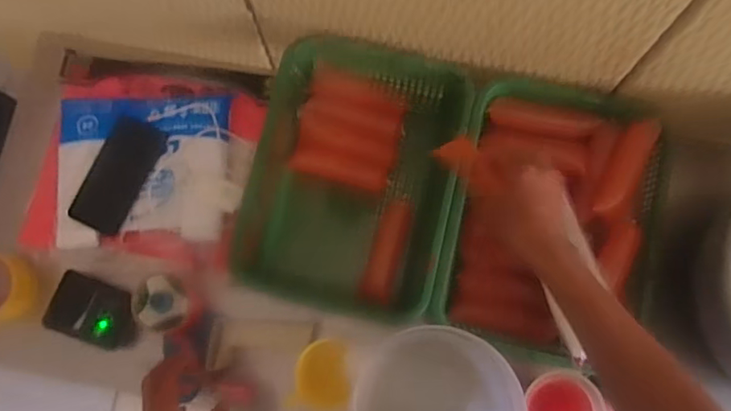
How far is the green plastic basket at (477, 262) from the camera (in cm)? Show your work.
Endpoints: (573, 85), (530, 359)
Real size ≈ 38.1 cm
Size in pixels = √((573 − 530)² + (359 − 85)²) = 277 px
Focal length ≈ 530 px
Depth = focal length × real size ÷ size in pixels = 530 × 38.1 ÷ 277 = 72.9 cm
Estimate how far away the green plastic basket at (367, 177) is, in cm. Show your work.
Endpoints: (387, 45), (320, 310)
Real size ≈ 37.6 cm
Size in pixels = √((387 − 320)² + (310 − 45)²) = 273 px
Depth = focal length × real size ÷ size in pixels = 530 × 37.6 ÷ 273 = 73.0 cm
